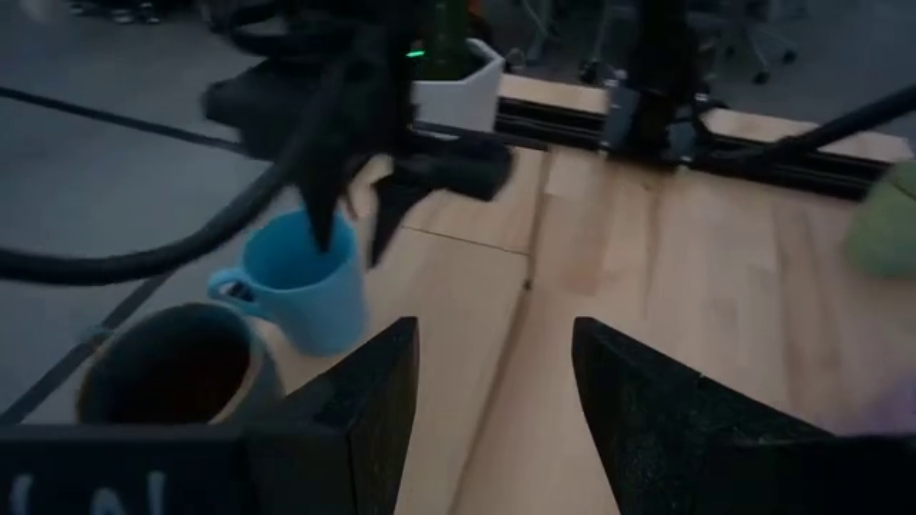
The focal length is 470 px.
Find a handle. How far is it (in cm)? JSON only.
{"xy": [231, 276], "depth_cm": 33.9}
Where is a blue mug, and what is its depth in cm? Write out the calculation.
Position in the image: (325, 328)
Edge pixels: (249, 239), (367, 310)
Size in the image = sqrt((367 - 249)**2 + (310 - 239)**2) = 138 px
True size ~ 10.6 cm
Distance = focal length * true size / size in the image = 470 * 10.6 / 138 = 36.1 cm
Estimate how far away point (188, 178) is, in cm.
211.2
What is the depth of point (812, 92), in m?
2.664
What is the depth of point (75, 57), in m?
2.975
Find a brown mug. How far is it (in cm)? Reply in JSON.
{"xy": [182, 369], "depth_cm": 30.3}
